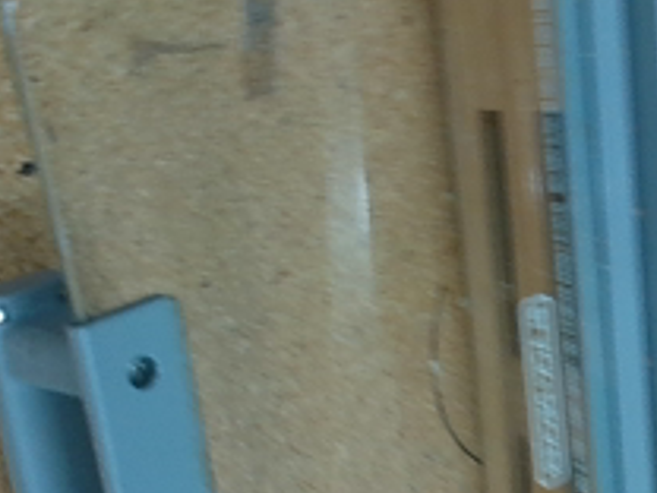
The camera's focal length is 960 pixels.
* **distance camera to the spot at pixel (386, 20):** 12.3 inches
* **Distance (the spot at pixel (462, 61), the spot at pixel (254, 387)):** 5.0 inches
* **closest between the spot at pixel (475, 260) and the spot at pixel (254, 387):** The spot at pixel (254, 387)
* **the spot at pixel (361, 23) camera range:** 12.1 inches
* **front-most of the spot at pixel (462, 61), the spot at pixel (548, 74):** The spot at pixel (548, 74)
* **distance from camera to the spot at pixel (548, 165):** 11.4 inches
